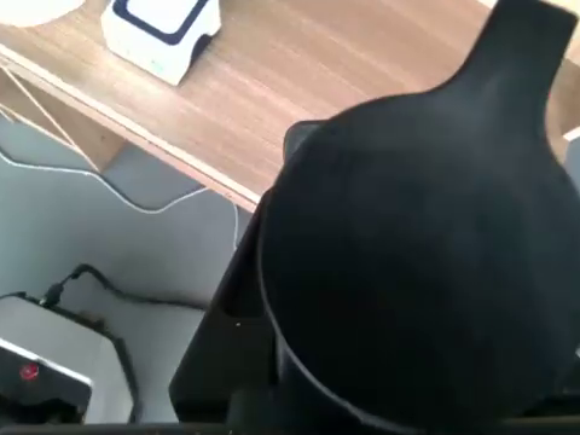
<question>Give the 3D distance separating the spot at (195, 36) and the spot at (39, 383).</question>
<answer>Best guess: 79.6cm.</answer>
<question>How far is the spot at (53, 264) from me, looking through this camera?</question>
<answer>About 108.4cm from the camera.</answer>
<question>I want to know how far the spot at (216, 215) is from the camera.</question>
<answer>Close to 114.2cm.</answer>
